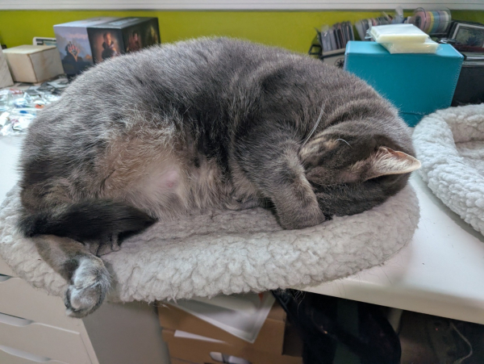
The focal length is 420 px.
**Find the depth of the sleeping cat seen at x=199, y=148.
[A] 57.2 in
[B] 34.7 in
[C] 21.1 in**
[C] 21.1 in

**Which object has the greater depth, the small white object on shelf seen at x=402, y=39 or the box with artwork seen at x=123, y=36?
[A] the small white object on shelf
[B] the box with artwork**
[B] the box with artwork

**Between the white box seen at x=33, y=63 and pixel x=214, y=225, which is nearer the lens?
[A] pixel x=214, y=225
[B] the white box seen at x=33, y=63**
[A] pixel x=214, y=225

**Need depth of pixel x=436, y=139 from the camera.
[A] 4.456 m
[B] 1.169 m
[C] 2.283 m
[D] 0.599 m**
[D] 0.599 m

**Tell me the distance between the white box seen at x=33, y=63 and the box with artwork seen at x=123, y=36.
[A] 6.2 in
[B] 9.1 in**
[B] 9.1 in

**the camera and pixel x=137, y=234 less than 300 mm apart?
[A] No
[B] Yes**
[A] No

